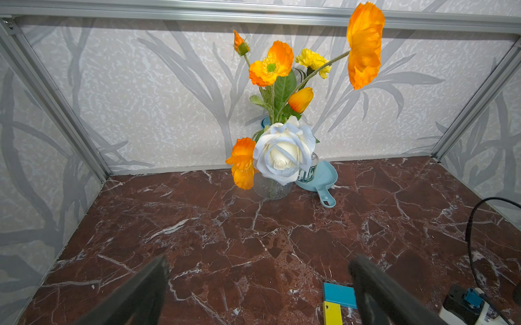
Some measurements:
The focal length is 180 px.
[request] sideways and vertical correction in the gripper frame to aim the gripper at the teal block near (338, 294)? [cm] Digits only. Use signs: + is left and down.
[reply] (-14.9, 27.8)
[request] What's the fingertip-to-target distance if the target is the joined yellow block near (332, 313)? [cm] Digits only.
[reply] 33.1
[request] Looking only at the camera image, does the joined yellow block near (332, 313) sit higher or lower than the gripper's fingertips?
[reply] lower
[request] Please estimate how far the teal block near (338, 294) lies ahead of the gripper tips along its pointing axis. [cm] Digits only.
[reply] 13.9
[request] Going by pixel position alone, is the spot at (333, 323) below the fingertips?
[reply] yes
